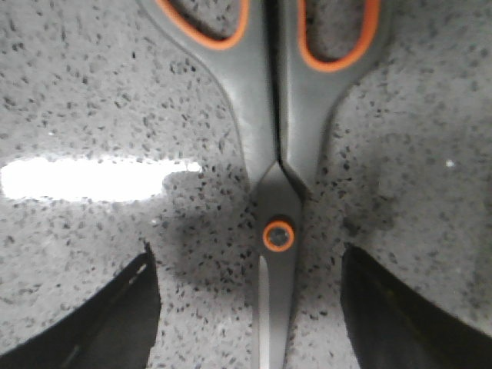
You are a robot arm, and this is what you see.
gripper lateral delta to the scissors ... right 0.4 inches
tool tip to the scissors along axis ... 0.8 inches
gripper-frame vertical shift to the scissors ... up 2.1 inches
